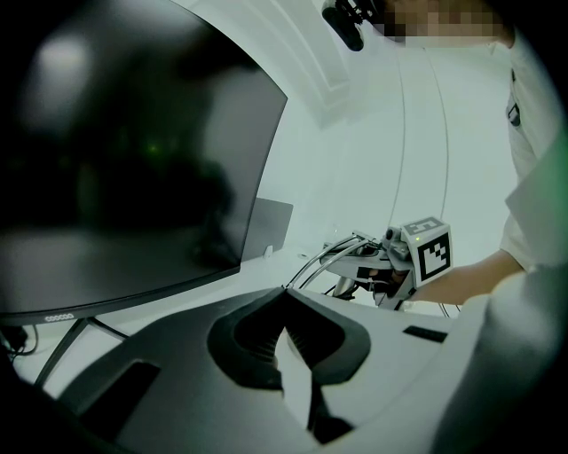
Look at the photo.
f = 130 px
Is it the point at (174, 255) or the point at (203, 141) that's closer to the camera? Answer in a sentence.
Looking at the point at (174, 255) and the point at (203, 141), what sits nearer the lens is the point at (203, 141).
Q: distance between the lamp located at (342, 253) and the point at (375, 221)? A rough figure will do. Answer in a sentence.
Measured in 3D, the distance from the lamp located at (342, 253) to the point at (375, 221) is 680 mm.
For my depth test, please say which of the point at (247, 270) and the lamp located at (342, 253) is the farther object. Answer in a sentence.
Between the point at (247, 270) and the lamp located at (342, 253), the more distant from the lens is the point at (247, 270).
